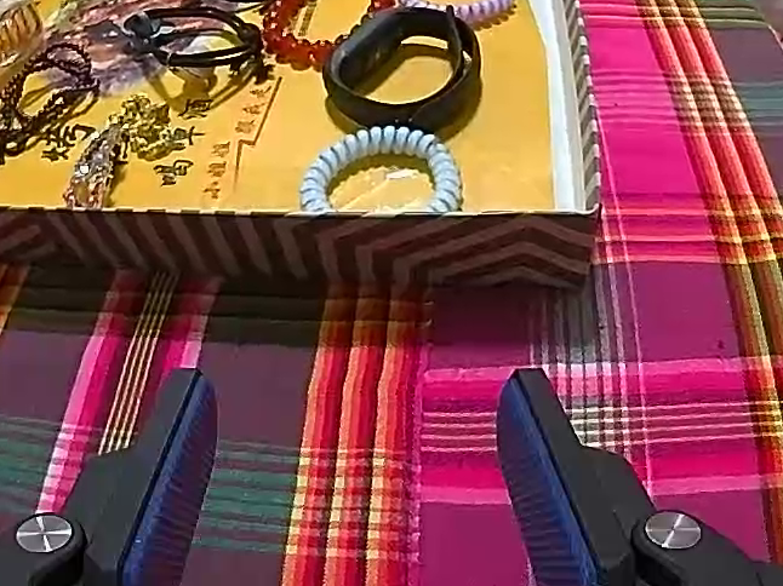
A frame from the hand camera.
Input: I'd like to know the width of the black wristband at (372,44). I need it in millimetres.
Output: 60 mm
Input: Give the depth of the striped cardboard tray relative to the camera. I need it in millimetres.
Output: 228 mm
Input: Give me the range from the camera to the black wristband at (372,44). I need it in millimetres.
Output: 297 mm
